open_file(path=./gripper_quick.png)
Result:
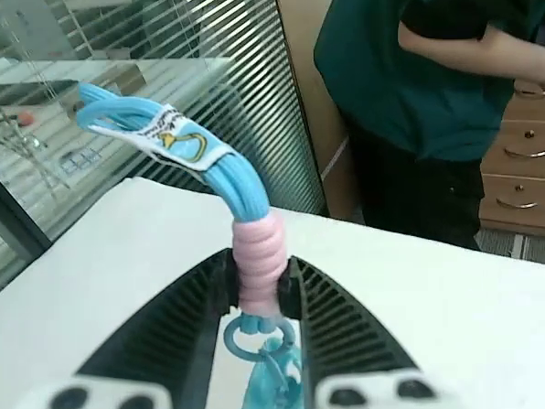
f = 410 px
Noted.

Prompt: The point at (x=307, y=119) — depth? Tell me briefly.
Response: Estimated at 119.7 cm.

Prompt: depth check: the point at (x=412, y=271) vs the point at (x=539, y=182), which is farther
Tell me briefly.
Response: the point at (x=539, y=182)

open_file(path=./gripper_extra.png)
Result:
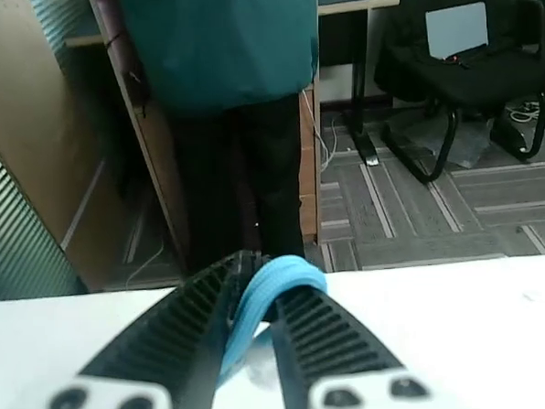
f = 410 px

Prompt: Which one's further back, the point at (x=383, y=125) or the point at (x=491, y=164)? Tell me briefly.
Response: The more distant is the point at (x=383, y=125).

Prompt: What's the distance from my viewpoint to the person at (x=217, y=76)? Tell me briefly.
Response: It's roughly 93.3 cm from the lens.

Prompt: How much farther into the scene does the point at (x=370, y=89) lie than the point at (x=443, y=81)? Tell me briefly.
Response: Looks like 57.0 cm.

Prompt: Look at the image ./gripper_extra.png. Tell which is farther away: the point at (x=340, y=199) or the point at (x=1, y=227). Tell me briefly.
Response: The point at (x=340, y=199), I'd say.

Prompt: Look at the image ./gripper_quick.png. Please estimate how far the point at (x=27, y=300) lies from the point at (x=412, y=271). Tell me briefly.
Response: Approximately 51.0 cm.

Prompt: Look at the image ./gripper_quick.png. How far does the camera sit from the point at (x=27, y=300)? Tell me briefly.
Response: 57.4 cm.

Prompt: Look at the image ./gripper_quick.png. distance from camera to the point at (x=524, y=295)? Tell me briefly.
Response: The depth is 39.8 cm.

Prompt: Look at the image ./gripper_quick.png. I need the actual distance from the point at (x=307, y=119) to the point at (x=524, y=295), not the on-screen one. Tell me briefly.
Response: Looks like 87.9 cm.

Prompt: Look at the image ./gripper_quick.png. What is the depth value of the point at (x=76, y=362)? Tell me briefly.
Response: It's about 47.4 cm away.

